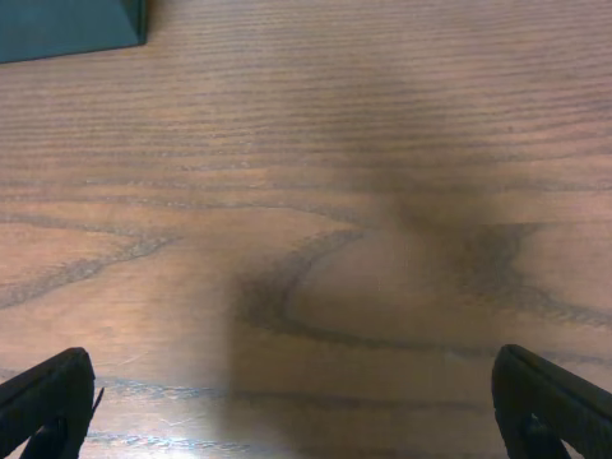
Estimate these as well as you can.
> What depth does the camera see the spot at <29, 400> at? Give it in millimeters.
Approximately 75 mm.
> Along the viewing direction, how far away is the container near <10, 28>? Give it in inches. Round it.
It's about 8 in away.
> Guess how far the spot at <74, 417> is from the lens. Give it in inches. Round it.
3 in from the camera.
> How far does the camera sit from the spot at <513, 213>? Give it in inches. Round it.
Approximately 7 in.
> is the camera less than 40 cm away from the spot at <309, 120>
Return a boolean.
True
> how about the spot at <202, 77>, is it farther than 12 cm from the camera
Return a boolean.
True
